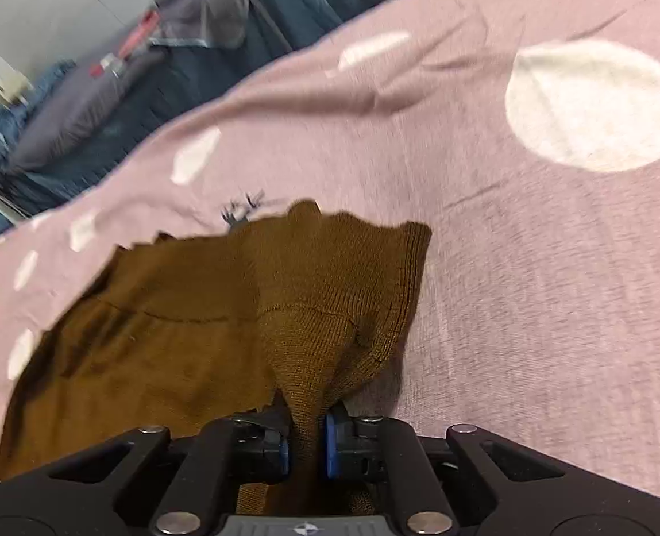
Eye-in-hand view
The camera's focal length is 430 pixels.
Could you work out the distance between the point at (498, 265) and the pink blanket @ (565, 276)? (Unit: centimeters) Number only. 2.3
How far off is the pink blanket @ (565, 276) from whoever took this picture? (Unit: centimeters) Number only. 10.4
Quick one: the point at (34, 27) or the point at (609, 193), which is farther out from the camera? point at (34, 27)
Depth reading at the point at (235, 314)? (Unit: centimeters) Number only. 19.4
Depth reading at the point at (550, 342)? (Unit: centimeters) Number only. 9.9
